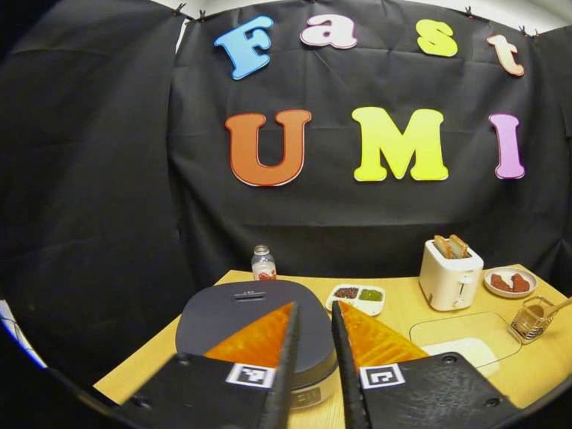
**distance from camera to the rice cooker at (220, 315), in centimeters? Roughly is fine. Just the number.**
31

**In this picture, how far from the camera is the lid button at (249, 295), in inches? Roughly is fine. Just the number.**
14

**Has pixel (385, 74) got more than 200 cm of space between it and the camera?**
No.

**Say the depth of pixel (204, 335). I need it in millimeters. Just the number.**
253

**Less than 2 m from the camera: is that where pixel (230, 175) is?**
Yes.

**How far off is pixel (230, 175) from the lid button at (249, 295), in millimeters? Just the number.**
598

